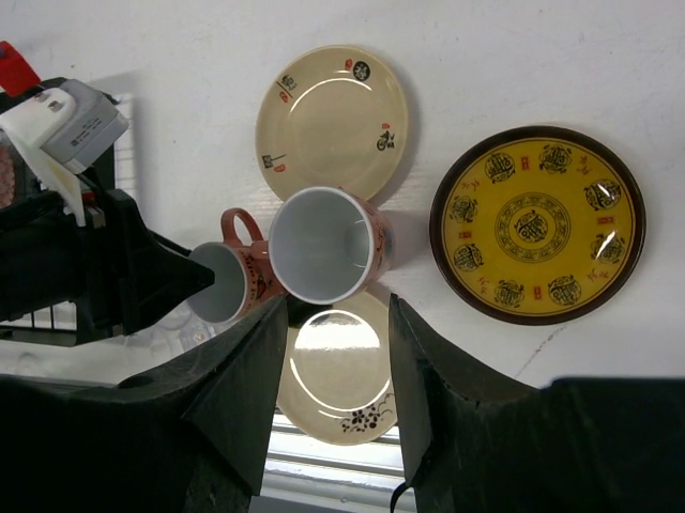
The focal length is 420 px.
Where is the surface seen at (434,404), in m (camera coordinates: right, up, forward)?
(0.013, -0.024, 0.068)

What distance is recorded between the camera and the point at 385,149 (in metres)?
0.373

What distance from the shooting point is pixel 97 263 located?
0.842 ft

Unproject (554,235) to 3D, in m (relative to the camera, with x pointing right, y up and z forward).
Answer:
(0.159, 0.014, 0.325)

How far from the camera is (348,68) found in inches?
15.00

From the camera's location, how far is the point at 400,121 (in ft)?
1.189

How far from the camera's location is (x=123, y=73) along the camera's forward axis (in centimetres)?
49.5

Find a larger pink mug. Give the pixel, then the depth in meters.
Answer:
(322, 244), 0.350 meters

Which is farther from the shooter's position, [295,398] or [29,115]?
[295,398]

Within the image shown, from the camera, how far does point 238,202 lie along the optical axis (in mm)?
440

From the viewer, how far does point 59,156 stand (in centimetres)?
21.5

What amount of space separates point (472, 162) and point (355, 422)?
254mm

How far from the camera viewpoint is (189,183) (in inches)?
18.22

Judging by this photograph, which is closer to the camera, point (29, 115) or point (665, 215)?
point (29, 115)

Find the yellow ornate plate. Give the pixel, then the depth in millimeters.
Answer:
(537, 223), 330 millimeters

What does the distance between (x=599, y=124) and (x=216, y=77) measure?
0.367 m

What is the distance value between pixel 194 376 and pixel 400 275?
12.09 inches

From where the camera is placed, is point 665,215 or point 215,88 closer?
point 665,215

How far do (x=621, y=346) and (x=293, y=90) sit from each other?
0.356 metres
